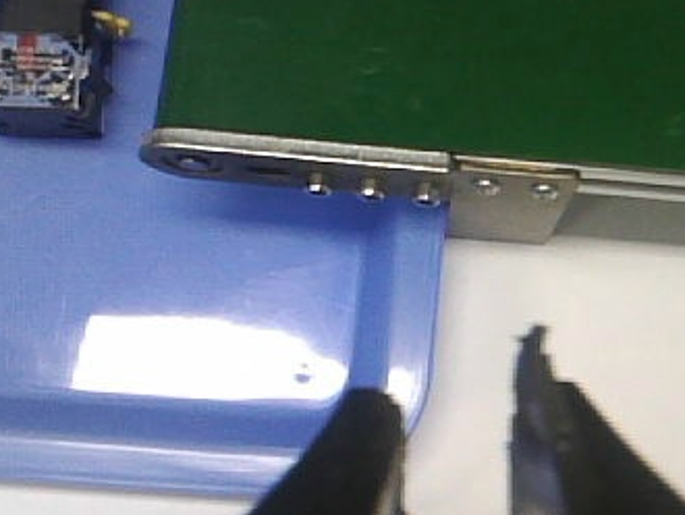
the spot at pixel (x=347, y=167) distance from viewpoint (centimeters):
26.3
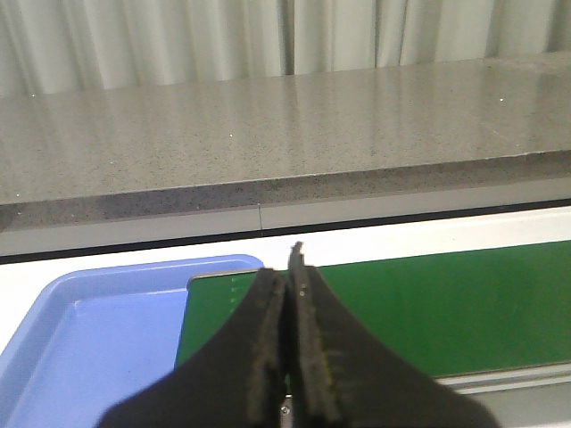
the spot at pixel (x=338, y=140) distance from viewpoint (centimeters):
71.9
